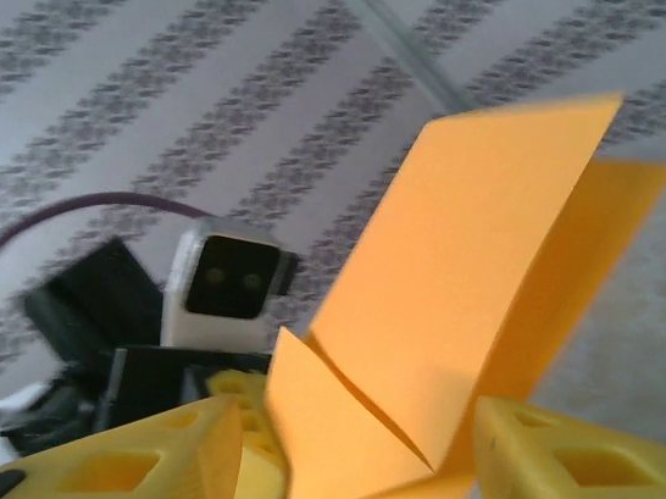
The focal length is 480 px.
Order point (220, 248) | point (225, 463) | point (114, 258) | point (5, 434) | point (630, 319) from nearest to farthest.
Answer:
point (225, 463) < point (220, 248) < point (114, 258) < point (5, 434) < point (630, 319)

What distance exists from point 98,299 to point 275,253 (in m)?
0.11

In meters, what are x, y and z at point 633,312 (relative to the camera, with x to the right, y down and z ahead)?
(0.309, 0.065, 0.476)

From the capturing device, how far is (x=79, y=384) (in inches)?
11.54

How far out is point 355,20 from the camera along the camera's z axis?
2.721ft

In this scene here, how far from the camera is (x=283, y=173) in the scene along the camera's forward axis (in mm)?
799

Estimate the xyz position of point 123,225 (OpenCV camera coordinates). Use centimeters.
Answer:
(-31.4, -3.7, 73.4)

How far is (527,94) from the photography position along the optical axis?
741 millimetres

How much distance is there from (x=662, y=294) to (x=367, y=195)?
18.93 inches

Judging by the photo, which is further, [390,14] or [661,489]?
[390,14]

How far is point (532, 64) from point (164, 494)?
766 millimetres

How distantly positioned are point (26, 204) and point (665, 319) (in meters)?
0.81

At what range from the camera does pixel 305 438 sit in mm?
162

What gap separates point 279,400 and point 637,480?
135 mm

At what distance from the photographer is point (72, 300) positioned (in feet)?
0.88

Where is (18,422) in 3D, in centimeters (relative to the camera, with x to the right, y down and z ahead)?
(-19.7, 10.9, 31.1)

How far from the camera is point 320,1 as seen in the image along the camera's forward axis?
81.1 centimetres

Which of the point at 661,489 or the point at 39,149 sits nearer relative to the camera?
the point at 661,489

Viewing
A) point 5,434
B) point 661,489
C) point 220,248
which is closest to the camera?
point 661,489

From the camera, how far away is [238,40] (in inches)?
30.51

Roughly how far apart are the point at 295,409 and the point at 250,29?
74.7cm

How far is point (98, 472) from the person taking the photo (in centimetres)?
7.2
